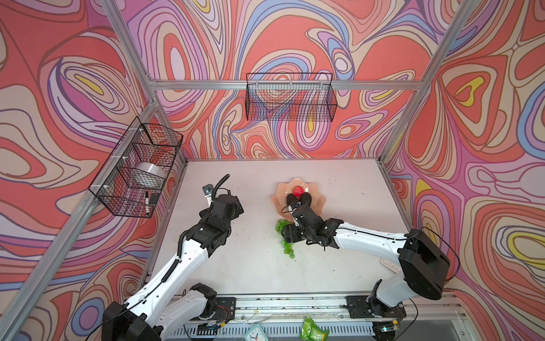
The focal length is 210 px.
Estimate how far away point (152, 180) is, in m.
0.732
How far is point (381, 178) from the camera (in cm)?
116.6
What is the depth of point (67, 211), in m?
0.569
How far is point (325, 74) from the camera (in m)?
0.923
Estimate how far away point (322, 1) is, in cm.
73.9
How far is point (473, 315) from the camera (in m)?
0.714
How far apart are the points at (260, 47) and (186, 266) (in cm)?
82.4
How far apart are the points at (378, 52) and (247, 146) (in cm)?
75.3
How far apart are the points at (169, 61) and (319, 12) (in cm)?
61.7
